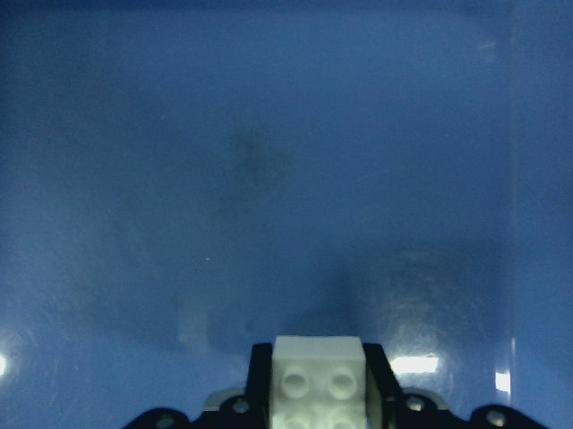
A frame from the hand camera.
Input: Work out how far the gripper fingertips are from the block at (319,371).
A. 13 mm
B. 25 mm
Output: A
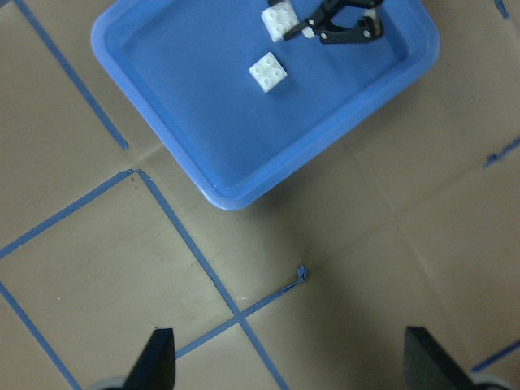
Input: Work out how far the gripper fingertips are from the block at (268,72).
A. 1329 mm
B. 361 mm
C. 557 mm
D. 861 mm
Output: B
